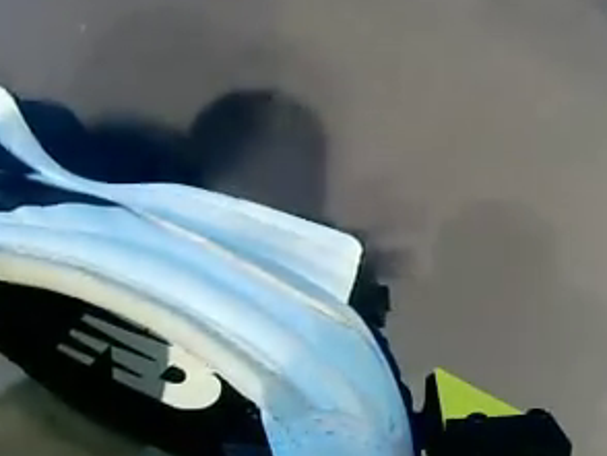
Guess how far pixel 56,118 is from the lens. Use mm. 203 millimeters
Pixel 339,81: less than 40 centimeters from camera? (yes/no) Yes
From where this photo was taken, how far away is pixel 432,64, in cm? 20.5 centimeters
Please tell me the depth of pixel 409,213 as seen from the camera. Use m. 0.223 meters
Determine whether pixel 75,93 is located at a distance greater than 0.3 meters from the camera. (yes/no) No
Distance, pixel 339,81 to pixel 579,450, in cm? 34.5 centimeters
